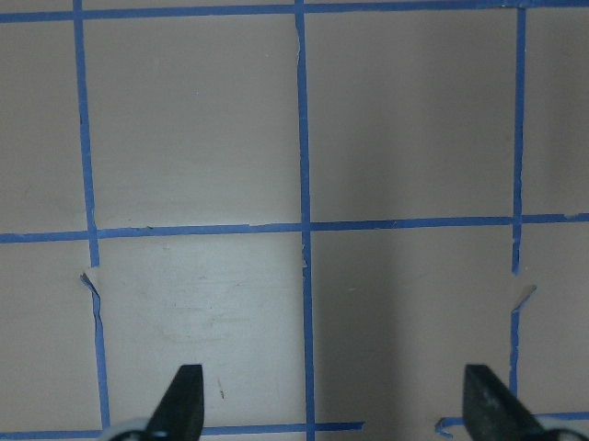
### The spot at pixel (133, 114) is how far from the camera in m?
0.469 m.

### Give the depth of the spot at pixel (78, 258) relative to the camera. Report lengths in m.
0.483 m.

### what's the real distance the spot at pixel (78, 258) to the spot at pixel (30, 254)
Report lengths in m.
0.054 m.

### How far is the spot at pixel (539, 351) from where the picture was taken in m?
0.502 m.

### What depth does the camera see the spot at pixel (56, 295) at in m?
0.486 m.

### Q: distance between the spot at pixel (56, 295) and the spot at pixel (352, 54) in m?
0.431 m.

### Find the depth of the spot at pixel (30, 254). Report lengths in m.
0.481 m.

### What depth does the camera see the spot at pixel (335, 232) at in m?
0.485 m.

